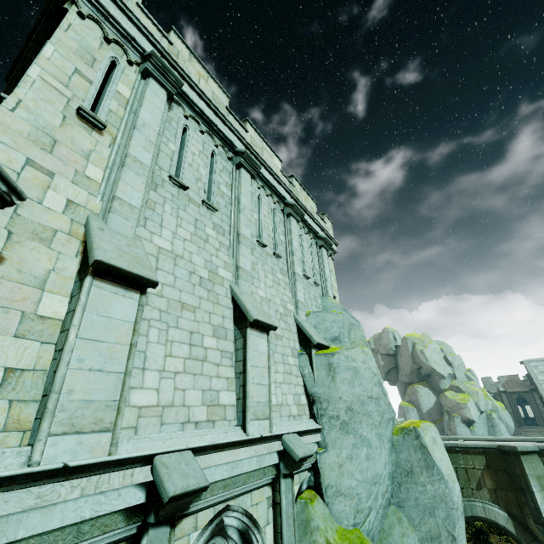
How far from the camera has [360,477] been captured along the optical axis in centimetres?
718

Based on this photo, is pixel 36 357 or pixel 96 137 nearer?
pixel 36 357

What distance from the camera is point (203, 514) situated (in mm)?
4430

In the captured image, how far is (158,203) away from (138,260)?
204 centimetres

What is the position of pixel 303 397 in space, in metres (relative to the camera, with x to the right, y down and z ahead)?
(0.93, 3.67, 7.96)

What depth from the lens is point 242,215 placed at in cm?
828

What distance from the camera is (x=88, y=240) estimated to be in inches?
157

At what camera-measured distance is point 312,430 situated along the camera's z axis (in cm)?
714

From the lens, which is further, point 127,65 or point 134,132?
point 127,65

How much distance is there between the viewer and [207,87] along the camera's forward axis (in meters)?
8.88

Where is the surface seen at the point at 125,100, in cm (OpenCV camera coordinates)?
(-327, -382, 606)

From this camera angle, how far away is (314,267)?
12773 millimetres

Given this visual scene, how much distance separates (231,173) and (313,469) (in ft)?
29.4

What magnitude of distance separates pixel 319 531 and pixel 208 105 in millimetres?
11579

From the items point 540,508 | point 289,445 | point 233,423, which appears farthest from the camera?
point 540,508

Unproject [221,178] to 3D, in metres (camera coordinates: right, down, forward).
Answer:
(-1.55, -2.86, 8.34)

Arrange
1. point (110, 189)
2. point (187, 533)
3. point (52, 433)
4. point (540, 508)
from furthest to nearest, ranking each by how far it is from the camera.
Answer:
point (540, 508), point (110, 189), point (187, 533), point (52, 433)

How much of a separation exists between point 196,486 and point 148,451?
79 cm

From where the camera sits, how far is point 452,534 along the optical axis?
6.82 metres

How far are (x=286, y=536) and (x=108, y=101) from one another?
957 cm

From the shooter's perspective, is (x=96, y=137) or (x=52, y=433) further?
(x=96, y=137)

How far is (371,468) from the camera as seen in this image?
7.39 m

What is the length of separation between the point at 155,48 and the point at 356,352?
10303 mm
